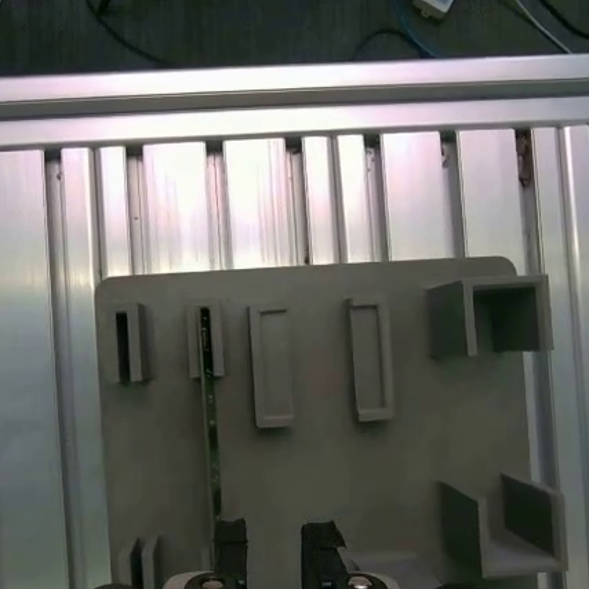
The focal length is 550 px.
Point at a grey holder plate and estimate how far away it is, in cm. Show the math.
Position in the image: (370, 404)
Endpoints: (108, 472), (528, 448)
Size in pixels = √((528 - 108)² + (472 - 448)²) = 421 px
Actual size ≈ 20.4 cm
Depth = focal length × actual size / size in pixels = 550 × 20.4 / 421 = 26.7 cm
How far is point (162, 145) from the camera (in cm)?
27.0
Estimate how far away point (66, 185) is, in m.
0.268
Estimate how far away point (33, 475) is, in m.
0.263
